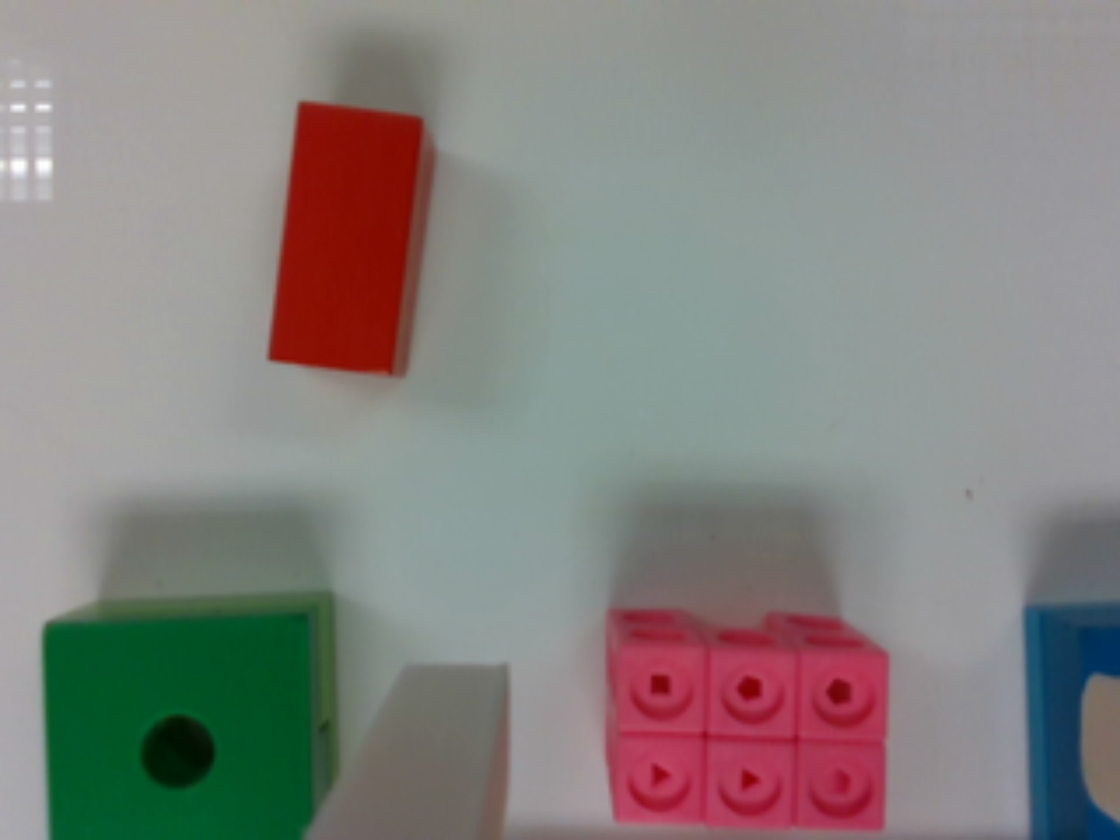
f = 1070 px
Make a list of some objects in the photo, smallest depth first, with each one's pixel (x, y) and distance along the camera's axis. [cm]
pink plastic block: [754, 673]; 23.6 cm
pink plastic block: [656, 666]; 23.6 cm
pink plastic block: [841, 673]; 23.6 cm
pink plastic block: [750, 785]; 23.8 cm
pink plastic block: [656, 778]; 23.9 cm
pink plastic block: [841, 785]; 23.9 cm
red rectangular block: [358, 197]; 24.6 cm
green cube with hole: [187, 719]; 25.2 cm
blue block: [1065, 645]; 25.4 cm

